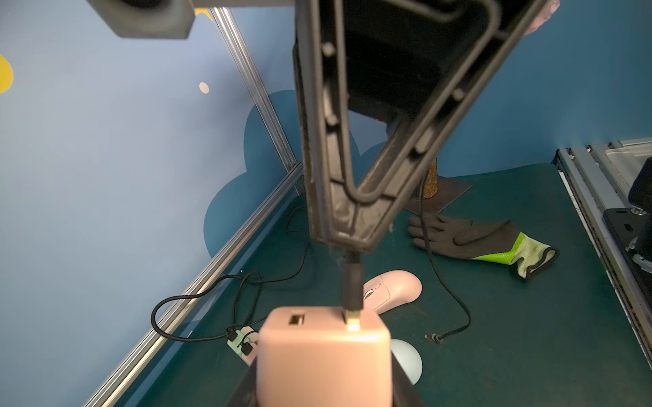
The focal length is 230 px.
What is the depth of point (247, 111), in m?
0.65
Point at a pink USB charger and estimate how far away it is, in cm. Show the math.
Position in the image: (325, 359)
Opposite edges: (256, 356), (391, 356)
Size in the image = 391 - 256 = 135 px
Real size ≈ 4.0 cm
Distance from the camera = focal length * real size / size in the image = 230 * 4.0 / 135 = 6.8 cm
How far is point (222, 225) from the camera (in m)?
0.59
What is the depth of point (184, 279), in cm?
51.2
